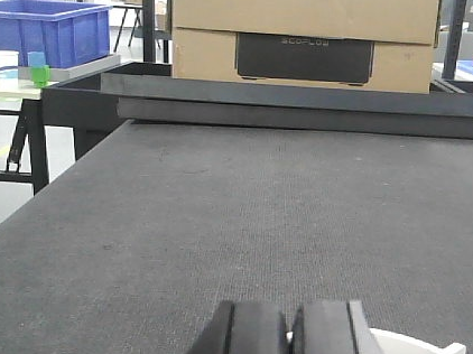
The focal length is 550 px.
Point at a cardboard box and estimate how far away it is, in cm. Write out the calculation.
Pixel: (304, 20)
Edge pixels: (171, 14), (436, 30)
Apparent size = sqrt((436 - 171)**2 + (30 - 14)**2) = 265 px
True size ~ 45.7 cm
Depth = focal length * true size / apparent size = 550 * 45.7 / 265 = 94.8 cm
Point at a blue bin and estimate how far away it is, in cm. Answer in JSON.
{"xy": [18, 30], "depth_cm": 147.0}
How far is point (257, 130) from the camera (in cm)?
97.0
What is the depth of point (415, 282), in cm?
47.8
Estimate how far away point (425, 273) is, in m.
0.495
